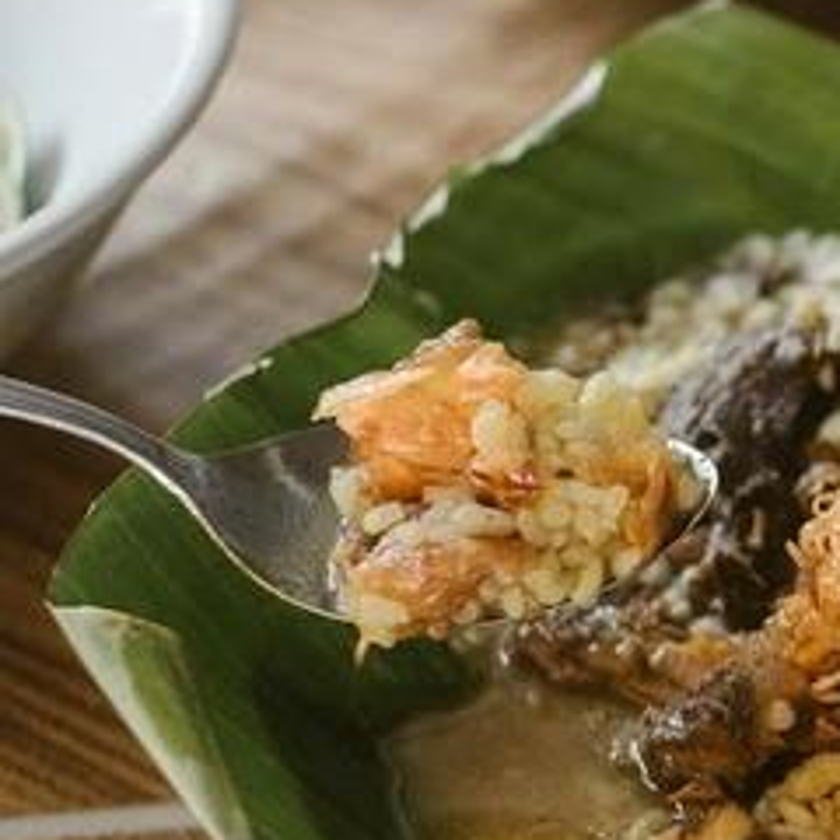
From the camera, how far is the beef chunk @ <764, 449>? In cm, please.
roughly 59.1 centimetres
